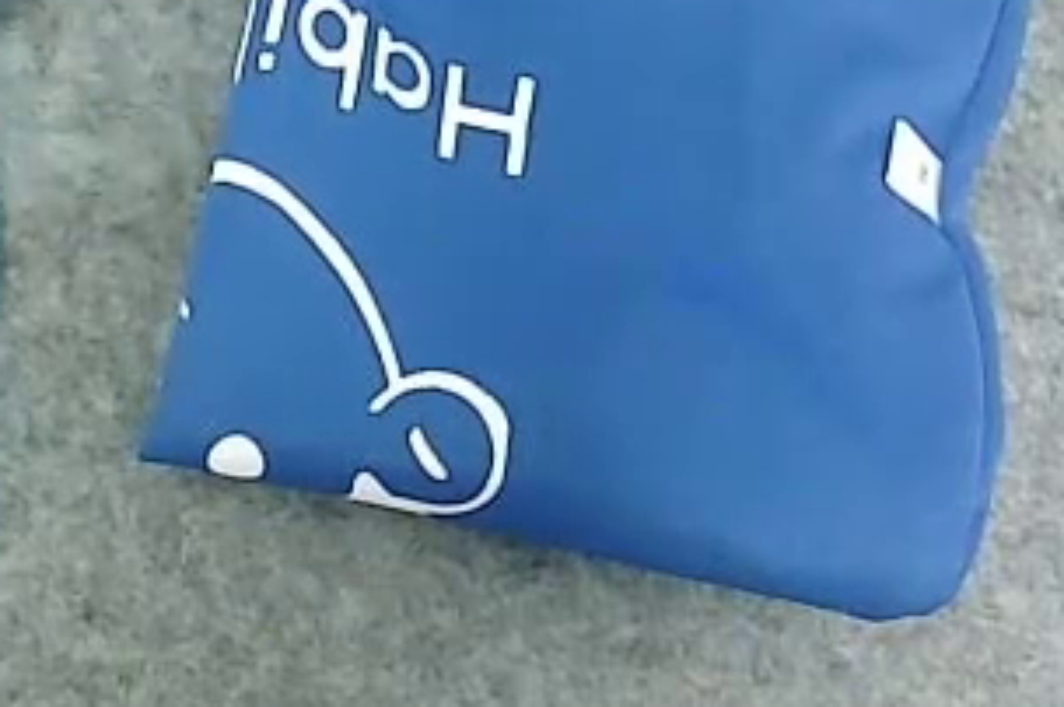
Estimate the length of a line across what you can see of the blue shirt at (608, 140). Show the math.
Actual span: about 14.3 cm
Opposite edges: (236, 61), (969, 218)
Span in the image = sqrt((969 - 236)^2 + (218 - 61)^2) = 750 px
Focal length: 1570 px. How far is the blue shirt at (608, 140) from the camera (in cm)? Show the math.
Depth = focal length * actual span / span in the image = 1570 * 14.3 / 750 = 29.9 cm
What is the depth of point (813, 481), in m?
0.291
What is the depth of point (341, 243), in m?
0.278
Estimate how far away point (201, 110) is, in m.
0.294
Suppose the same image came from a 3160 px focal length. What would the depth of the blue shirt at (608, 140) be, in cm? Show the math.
Depth = focal length * actual span / span in the image = 3160 * 14.3 / 750 = 60.3 cm
